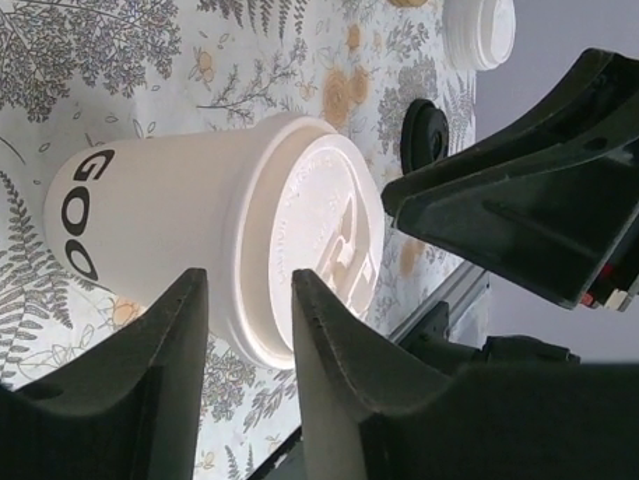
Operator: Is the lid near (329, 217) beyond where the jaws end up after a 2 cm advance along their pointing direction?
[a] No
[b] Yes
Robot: b
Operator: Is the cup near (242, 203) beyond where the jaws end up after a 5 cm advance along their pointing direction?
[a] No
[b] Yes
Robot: a
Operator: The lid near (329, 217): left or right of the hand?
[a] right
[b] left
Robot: a
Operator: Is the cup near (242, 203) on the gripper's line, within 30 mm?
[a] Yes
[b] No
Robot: a
